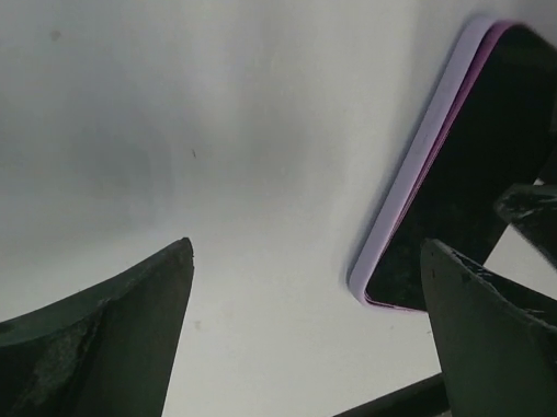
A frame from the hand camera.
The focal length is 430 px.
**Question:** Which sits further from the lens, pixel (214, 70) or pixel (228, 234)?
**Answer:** pixel (228, 234)

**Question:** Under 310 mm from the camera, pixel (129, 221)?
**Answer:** yes

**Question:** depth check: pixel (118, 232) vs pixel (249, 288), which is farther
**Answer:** pixel (249, 288)

